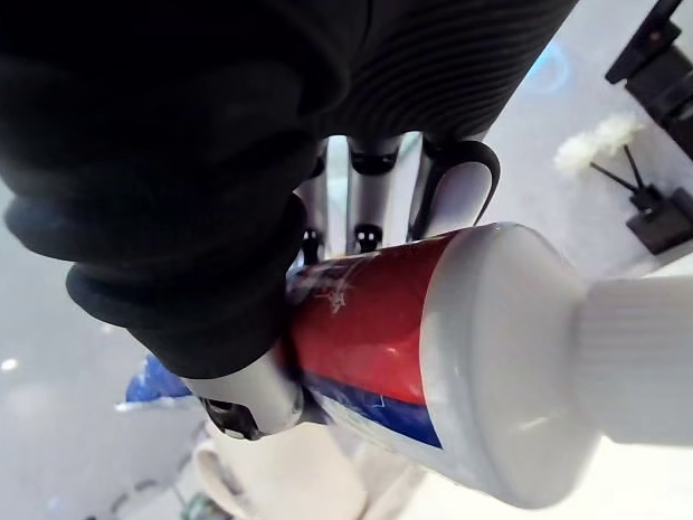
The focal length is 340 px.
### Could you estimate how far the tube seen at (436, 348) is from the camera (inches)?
Roughly 2.5 in.

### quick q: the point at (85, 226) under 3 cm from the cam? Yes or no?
No.

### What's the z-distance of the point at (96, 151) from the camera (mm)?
Looks like 45 mm.

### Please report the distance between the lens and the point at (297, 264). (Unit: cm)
Looks like 12.5 cm.

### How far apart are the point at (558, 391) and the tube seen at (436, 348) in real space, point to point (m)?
I'd say 0.023 m.

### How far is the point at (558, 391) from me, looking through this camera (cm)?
It's 6.1 cm away.

